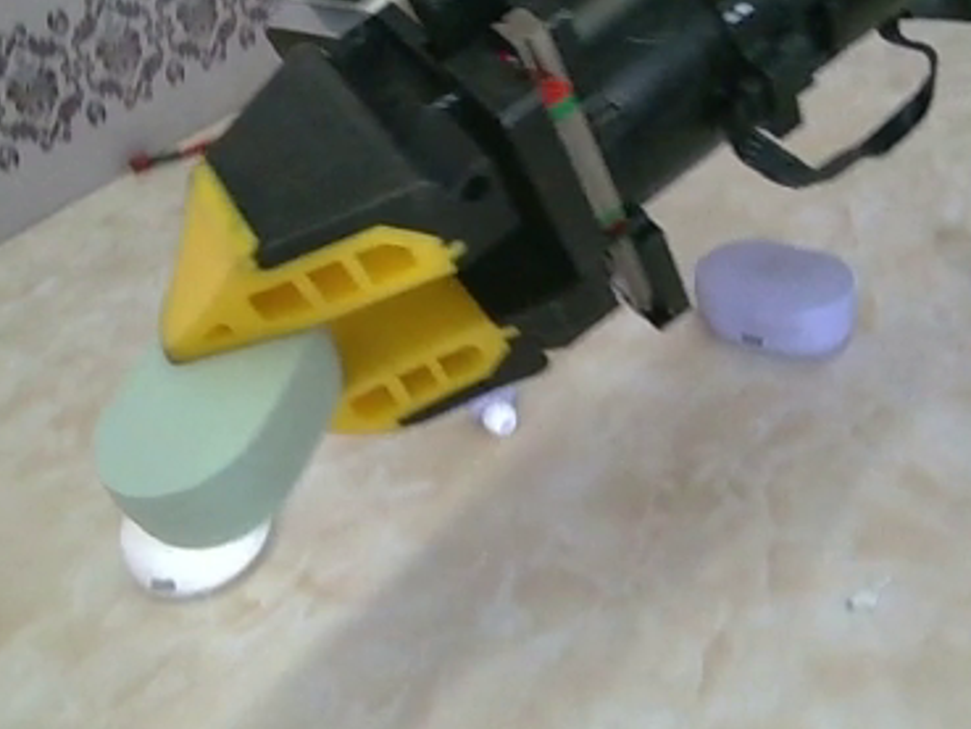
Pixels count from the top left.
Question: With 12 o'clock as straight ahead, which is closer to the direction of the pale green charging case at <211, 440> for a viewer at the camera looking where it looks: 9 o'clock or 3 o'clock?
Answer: 9 o'clock

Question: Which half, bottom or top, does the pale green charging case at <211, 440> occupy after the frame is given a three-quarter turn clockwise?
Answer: bottom

